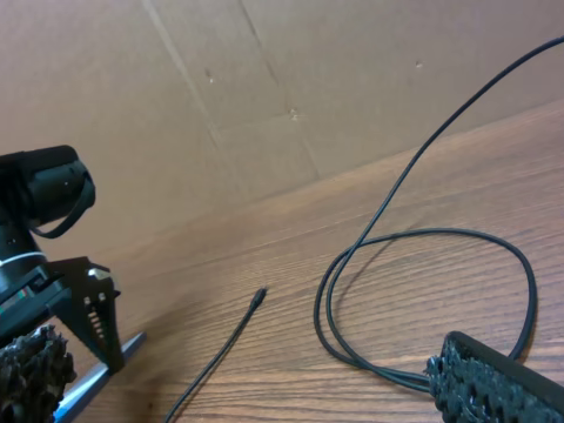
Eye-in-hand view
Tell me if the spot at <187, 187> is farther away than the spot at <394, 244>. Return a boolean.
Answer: true
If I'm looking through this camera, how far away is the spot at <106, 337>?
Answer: around 12.2 in
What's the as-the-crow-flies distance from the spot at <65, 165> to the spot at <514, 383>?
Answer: around 15.6 in
